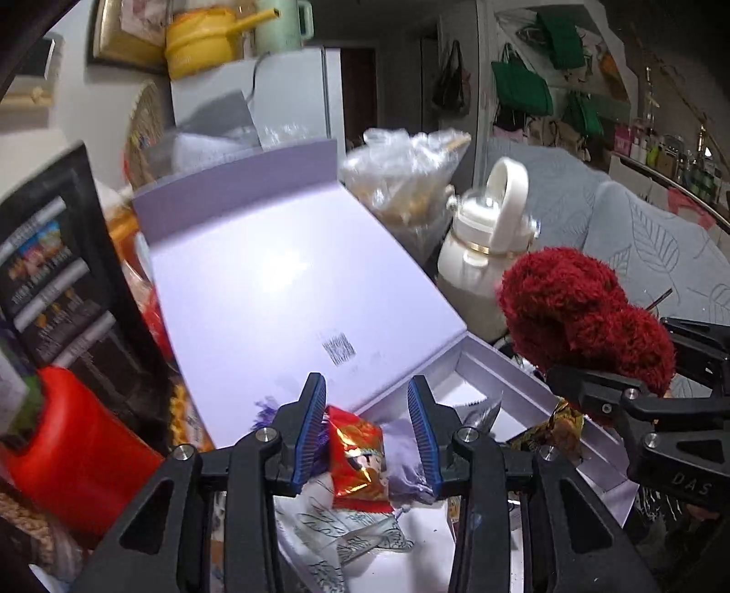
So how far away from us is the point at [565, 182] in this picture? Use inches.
Around 21.0 inches
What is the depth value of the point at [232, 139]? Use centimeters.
Around 30.7 centimeters
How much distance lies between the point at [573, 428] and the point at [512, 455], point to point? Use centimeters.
Around 14.6 centimeters
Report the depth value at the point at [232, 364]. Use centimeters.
Around 17.9 centimeters
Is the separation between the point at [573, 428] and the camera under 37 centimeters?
Yes
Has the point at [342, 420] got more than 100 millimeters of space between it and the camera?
Yes
